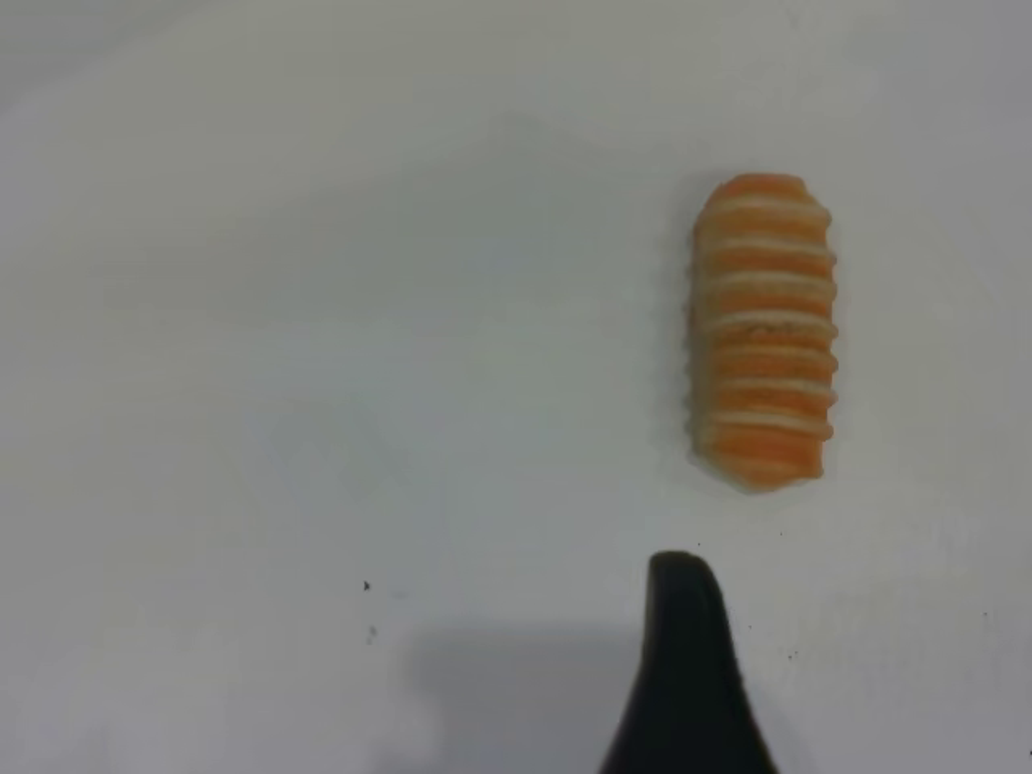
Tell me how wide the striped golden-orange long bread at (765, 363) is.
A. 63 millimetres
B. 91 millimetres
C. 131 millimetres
A
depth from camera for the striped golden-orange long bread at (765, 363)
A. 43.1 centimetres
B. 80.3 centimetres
A
